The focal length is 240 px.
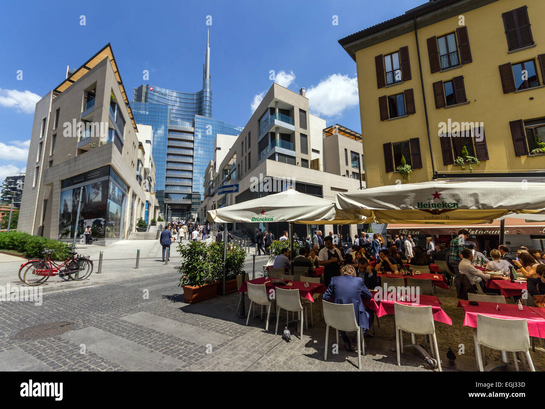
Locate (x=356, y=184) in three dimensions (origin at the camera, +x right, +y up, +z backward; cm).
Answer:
(1201, 290, -3480)

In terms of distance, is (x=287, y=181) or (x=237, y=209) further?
(x=287, y=181)

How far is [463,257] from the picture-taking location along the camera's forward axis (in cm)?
558

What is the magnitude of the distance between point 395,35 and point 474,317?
65.5ft

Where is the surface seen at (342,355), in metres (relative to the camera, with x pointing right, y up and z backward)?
(1.10, -2.36, -3.79)

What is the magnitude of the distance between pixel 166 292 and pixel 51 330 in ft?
10.4

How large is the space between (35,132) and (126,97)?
1370cm

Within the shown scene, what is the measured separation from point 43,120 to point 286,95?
108ft

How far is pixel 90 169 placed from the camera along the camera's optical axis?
76.2 ft

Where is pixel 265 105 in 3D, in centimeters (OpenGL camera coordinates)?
(-91, 1275, -3133)

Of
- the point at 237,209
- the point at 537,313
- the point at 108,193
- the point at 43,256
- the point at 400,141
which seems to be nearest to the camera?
the point at 537,313

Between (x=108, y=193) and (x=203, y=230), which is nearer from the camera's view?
(x=108, y=193)

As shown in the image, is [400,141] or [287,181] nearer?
[400,141]

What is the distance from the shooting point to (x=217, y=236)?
22928 mm

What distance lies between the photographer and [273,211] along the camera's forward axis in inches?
203

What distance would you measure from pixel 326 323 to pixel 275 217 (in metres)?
2.19

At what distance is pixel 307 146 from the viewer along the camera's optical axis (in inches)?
1245

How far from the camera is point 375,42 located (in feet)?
57.7

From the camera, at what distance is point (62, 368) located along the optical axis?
3.38 metres

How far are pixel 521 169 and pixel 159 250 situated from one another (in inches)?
987

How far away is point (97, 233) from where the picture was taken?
2210cm

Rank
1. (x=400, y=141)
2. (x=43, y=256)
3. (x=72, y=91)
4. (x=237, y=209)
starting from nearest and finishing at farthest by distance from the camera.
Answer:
(x=237, y=209)
(x=43, y=256)
(x=400, y=141)
(x=72, y=91)

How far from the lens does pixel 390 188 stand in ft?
14.1
